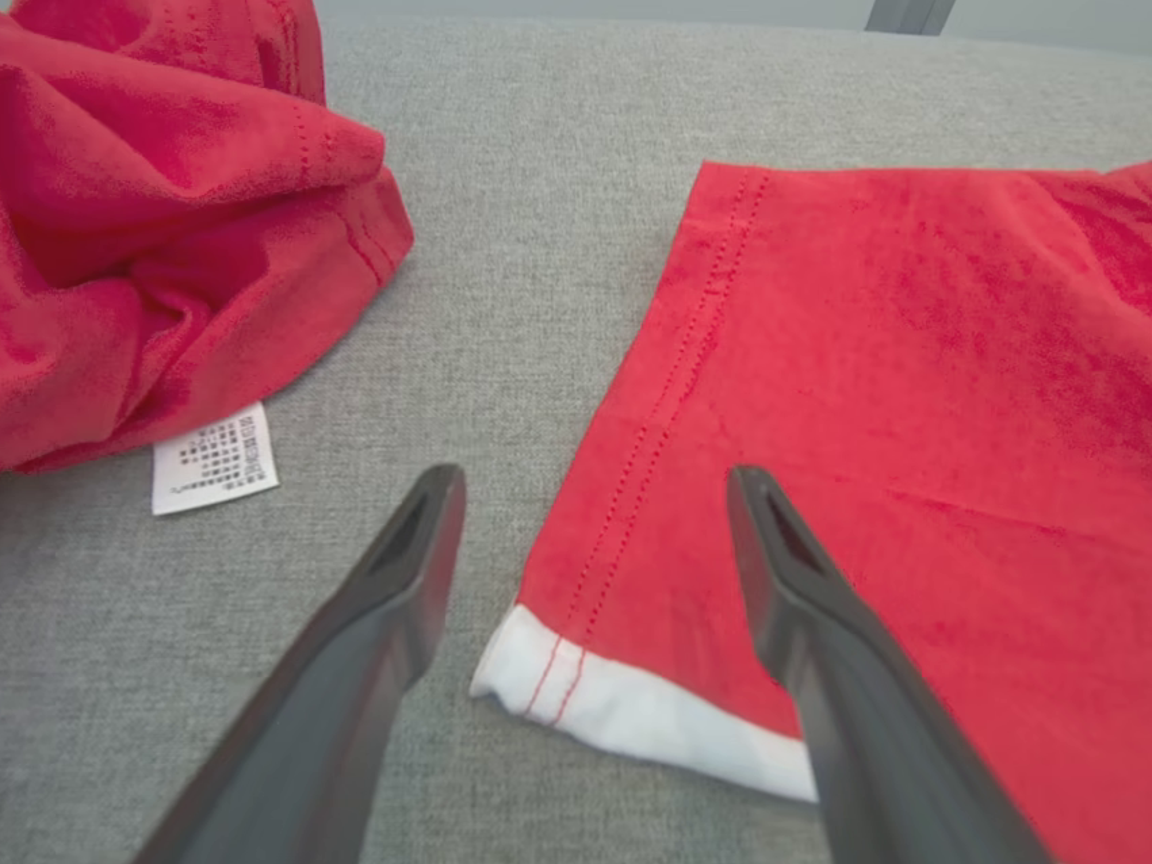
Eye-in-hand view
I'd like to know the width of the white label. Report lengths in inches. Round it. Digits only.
1

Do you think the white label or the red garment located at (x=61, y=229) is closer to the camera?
red garment

